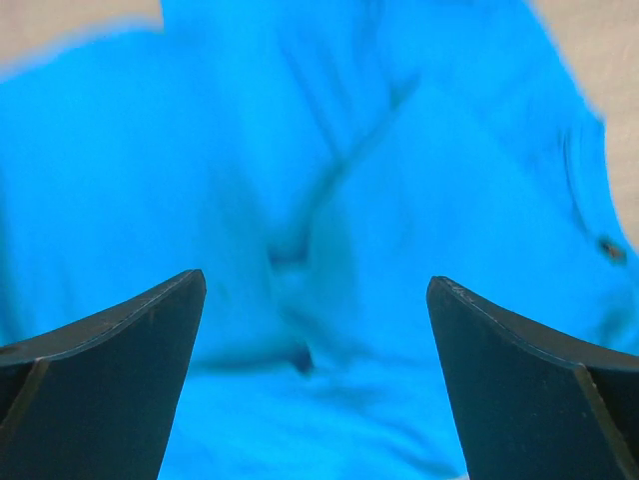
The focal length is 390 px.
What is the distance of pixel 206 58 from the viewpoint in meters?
0.235

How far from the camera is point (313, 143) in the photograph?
0.777 ft

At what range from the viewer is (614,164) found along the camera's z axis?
233mm

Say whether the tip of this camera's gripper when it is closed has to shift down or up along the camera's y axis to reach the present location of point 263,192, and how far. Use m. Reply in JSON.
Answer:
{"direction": "up", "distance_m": 0.047}

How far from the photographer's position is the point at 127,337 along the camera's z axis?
9.3 centimetres

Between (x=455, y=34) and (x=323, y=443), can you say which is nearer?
(x=455, y=34)

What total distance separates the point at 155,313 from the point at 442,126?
194 mm

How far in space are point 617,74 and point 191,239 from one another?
0.899ft

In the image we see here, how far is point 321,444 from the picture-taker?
26.0 cm

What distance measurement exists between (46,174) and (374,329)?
0.760 ft

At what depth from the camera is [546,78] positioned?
22.8 cm

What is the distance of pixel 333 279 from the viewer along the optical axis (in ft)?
0.804

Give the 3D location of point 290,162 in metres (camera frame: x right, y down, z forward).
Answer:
(-0.019, -0.047, 0.238)

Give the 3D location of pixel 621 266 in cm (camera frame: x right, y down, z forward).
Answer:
(18.7, 1.7, 24.0)

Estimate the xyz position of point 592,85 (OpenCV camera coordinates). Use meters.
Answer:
(0.160, -0.091, 0.228)

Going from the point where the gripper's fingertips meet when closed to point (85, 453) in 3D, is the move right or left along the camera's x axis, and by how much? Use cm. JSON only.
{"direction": "left", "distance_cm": 4.5}

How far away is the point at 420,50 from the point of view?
0.229 meters

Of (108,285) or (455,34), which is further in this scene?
(108,285)

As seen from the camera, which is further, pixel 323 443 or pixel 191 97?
pixel 323 443

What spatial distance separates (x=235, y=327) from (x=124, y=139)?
0.449 ft

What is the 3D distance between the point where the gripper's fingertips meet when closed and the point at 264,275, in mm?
103

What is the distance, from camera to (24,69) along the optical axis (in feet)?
0.788

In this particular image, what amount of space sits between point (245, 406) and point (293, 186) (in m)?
0.148

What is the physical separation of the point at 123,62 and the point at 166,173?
0.072 metres

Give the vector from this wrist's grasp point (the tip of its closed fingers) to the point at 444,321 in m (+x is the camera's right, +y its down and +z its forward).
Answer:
(0.044, 0.009, -0.019)
